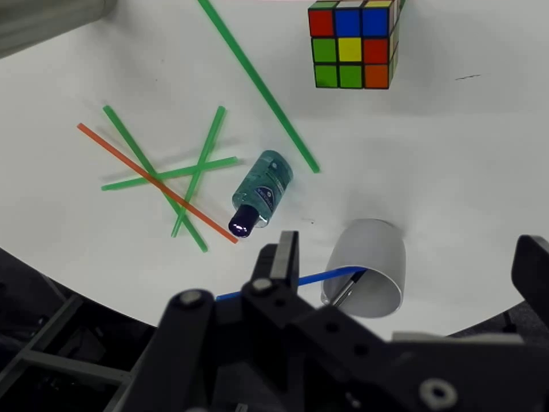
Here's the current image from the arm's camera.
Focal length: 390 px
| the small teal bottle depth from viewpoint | 43 cm. |
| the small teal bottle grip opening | 5 cm. |
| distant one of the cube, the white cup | The white cup. |
